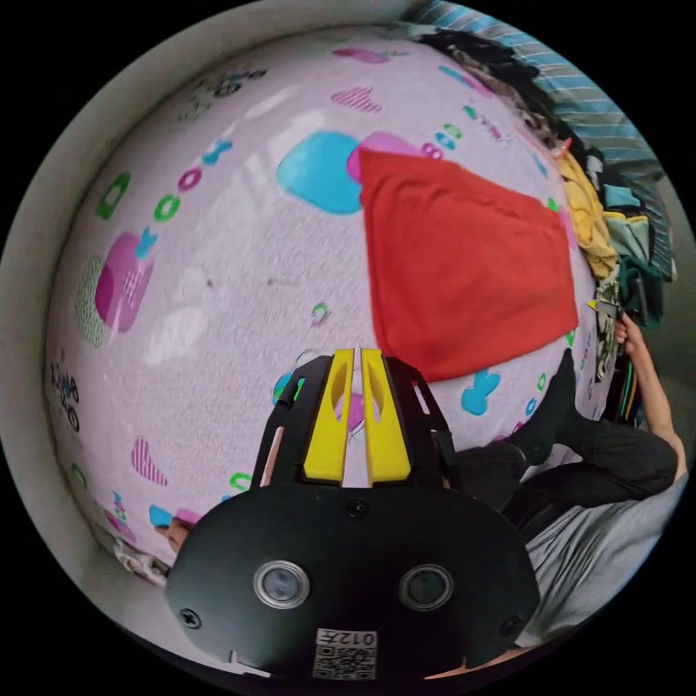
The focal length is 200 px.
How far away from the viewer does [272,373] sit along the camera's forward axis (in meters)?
0.211

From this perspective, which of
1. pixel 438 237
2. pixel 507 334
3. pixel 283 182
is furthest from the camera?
pixel 507 334

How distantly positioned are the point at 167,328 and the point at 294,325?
154 mm

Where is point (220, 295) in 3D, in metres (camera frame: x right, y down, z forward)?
(-0.140, -0.062, 0.187)

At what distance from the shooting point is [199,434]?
0.673 ft

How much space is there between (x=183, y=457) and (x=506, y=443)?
0.523m

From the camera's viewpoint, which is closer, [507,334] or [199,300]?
[199,300]

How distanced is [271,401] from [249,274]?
140mm

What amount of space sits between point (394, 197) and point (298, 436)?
9.97 inches

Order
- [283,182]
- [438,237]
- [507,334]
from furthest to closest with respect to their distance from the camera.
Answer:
[507,334] > [438,237] > [283,182]

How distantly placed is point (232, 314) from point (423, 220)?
0.794ft

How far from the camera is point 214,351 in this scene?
0.195m

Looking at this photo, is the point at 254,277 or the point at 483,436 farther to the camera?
the point at 483,436

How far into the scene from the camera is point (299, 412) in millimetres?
81

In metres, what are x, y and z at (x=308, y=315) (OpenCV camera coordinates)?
(-0.045, -0.041, 0.209)

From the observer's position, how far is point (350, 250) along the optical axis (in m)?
0.206

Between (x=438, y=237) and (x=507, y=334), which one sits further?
(x=507, y=334)

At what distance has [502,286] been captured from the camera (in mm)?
240

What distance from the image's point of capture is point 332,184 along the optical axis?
188mm

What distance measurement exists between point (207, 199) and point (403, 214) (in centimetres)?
23.2

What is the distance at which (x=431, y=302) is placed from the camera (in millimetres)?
225

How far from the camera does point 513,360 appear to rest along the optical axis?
0.928ft

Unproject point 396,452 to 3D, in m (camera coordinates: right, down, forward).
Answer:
(0.017, 0.036, 0.068)
